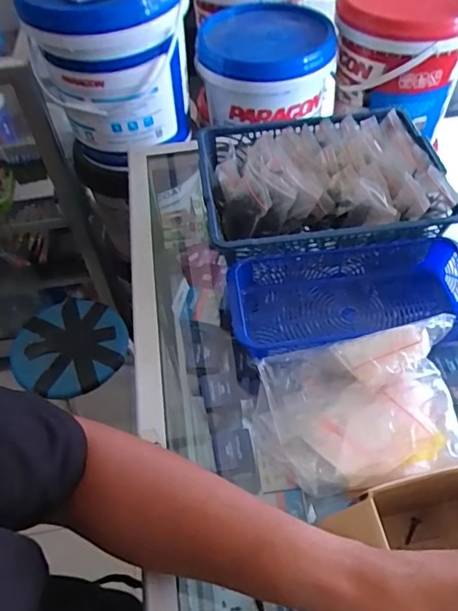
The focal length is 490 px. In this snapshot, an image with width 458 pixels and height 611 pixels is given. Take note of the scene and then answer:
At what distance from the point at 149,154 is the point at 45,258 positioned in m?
0.984

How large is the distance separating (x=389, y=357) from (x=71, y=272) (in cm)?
133.9

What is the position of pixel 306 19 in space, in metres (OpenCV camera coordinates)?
(0.180, -0.665, 1.152)

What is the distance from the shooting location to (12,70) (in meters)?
1.025

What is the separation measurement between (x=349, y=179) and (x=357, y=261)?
0.361ft

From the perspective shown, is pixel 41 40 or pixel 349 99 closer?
pixel 41 40

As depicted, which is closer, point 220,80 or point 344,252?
point 344,252

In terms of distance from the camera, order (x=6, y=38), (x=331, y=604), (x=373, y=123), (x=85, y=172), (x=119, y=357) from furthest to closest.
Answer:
(x=6, y=38) → (x=119, y=357) → (x=85, y=172) → (x=373, y=123) → (x=331, y=604)

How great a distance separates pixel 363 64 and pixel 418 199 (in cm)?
66.8

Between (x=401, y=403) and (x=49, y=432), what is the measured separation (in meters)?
0.306

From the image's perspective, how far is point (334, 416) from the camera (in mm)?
461

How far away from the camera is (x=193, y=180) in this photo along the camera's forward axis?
1126mm

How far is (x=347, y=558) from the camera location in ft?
0.944

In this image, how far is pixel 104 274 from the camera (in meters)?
1.569

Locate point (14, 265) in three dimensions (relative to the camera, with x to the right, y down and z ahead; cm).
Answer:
(-70.2, -13.1, 162.1)

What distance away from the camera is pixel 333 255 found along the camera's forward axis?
22.36 inches

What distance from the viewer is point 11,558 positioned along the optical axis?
0.927ft

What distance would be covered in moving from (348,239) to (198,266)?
1.103 ft

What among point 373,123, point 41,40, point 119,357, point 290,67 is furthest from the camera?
point 119,357

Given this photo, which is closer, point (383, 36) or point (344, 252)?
point (344, 252)

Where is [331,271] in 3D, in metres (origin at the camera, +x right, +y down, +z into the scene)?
(0.124, -0.041, 0.588)

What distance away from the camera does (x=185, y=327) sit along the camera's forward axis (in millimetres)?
733

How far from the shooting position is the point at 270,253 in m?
0.553
